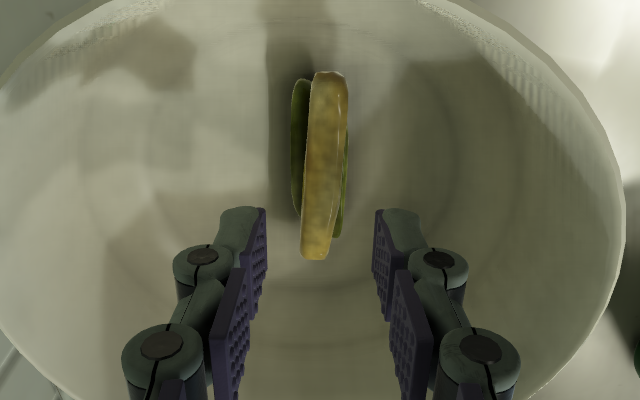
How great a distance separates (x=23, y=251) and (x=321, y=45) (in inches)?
4.33

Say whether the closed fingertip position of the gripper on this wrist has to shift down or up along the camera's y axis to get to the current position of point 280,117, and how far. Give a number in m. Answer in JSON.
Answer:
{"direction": "up", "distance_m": 0.049}

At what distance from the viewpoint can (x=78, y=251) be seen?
167 millimetres

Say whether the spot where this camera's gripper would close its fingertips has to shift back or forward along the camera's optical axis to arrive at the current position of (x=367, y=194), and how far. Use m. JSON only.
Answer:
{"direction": "forward", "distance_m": 0.051}

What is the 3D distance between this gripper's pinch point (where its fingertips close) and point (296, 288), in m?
0.082

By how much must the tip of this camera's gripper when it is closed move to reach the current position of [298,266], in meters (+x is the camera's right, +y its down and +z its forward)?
(-0.009, 0.009, 0.072)

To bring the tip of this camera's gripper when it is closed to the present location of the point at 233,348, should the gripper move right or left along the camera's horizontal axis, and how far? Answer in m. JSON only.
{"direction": "left", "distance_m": 0.018}

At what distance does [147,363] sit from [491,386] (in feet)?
0.202

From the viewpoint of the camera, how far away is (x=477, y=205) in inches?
7.16

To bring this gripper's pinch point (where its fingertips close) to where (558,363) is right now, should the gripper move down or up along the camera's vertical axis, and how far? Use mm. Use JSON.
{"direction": "down", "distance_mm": 29}

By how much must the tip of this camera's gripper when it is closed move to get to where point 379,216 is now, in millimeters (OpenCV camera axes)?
(18, -15, 8)

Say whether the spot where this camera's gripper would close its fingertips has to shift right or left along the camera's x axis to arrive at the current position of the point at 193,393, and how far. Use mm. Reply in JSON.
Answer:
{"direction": "left", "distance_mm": 24}

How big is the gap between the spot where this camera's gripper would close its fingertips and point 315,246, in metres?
0.038

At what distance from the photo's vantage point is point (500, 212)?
0.176 meters

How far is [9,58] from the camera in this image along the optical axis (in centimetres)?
16.4

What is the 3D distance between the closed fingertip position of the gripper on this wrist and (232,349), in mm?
43

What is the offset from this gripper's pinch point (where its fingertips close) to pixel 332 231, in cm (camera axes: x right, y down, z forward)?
(0.4, -0.9, 3.6)

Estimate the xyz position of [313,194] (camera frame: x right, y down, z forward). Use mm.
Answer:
(-2, -2, 164)

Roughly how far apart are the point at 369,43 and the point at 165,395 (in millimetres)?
120

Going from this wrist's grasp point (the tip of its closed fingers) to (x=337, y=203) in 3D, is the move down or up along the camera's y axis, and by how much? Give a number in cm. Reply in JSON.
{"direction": "up", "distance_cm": 1.9}
